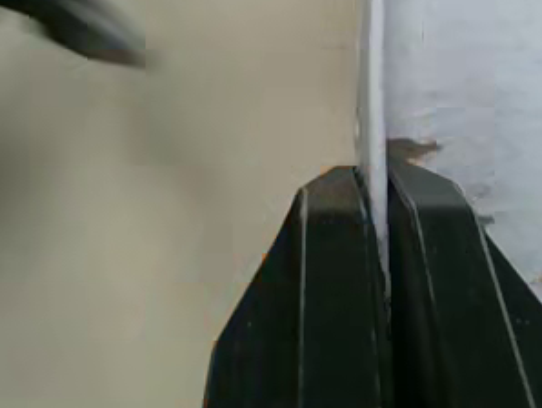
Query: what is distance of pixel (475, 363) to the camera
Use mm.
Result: 61mm.
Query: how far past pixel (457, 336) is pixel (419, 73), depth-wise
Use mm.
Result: 57mm.
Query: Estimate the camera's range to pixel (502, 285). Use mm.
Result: 68mm.
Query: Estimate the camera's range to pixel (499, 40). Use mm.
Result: 124mm.
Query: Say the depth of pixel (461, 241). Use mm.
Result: 71mm.
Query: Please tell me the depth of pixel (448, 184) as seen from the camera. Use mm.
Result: 80mm.
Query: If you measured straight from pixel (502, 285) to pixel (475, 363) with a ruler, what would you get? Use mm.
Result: 10mm.
